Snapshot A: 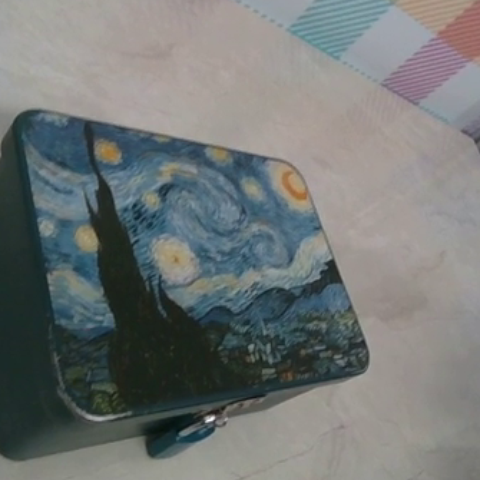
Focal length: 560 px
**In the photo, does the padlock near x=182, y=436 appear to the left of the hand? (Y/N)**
Y

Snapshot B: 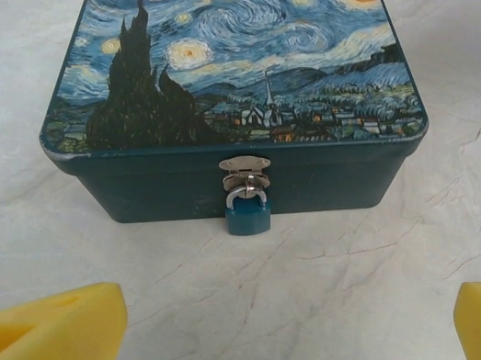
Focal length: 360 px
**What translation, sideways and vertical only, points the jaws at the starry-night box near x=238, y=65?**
Left 2.5 centimeters, then up 3.9 centimeters

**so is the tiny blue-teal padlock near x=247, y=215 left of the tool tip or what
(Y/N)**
Y

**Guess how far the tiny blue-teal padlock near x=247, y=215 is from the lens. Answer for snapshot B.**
19.3 centimeters

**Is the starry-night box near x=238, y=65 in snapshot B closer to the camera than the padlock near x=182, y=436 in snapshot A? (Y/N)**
Y

